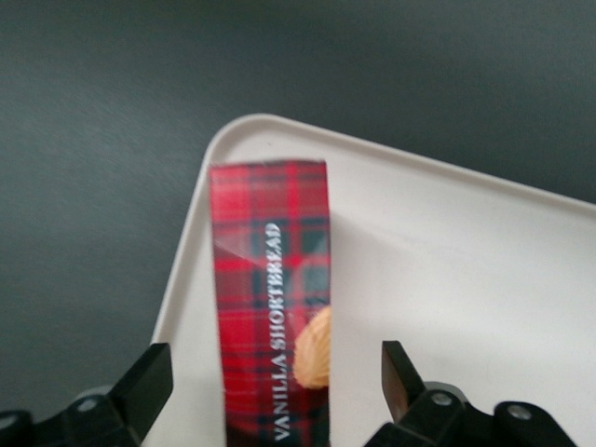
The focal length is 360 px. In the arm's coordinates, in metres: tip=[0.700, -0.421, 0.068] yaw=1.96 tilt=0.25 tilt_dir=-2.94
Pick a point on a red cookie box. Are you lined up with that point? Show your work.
Red cookie box: pixel (270, 307)
Where the gripper would land: (273, 344)
Gap right in the picture ≈ 0.000 m
Gap up in the picture ≈ 0.023 m
Picture right, in the arm's axes = (cos(yaw), sin(yaw)) = (cos(1.96), sin(1.96)) = (-0.379, 0.925)
Picture up, in the arm's axes = (-sin(yaw), cos(yaw)) = (-0.925, -0.379)
Move = gap right × picture right + gap up × picture up = 0.000 × (-0.379, 0.925) + 0.023 × (-0.925, -0.379) = (-0.021, -0.009) m
Target = tip + move = (0.700, -0.421) + (-0.021, -0.009) = (0.679, -0.430) m
Length of the move = √((-0.021)² + (-0.009)²) = 0.023 m
Lined up (within 0.02 m)? 0.023 ≥ 0.02, so no
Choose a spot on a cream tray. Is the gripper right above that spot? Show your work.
Cream tray: pixel (467, 278)
Where the gripper would land: (273, 344)
Gap right in the picture ≈ 0.120 m
Gap up in the picture ≈ 0.026 m
Picture right, in the arm's axes = (cos(yaw), sin(yaw)) = (cos(1.96), sin(1.96)) = (-0.379, 0.925)
Picture up, in the arm's axes = (-sin(yaw), cos(yaw)) = (-0.925, -0.379)
Move = gap right × picture right + gap up × picture up = 0.120 × (-0.379, 0.925) + 0.026 × (-0.925, -0.379) = (-0.070, 0.101) m
Target = tip + move = (0.700, -0.421) + (-0.070, 0.101) = (0.630, -0.320) m
Length of the move = √((-0.070)² + 0.101²) = 0.123 m
Lined up (within 0.02 m)? 0.123 ≥ 0.02, so no
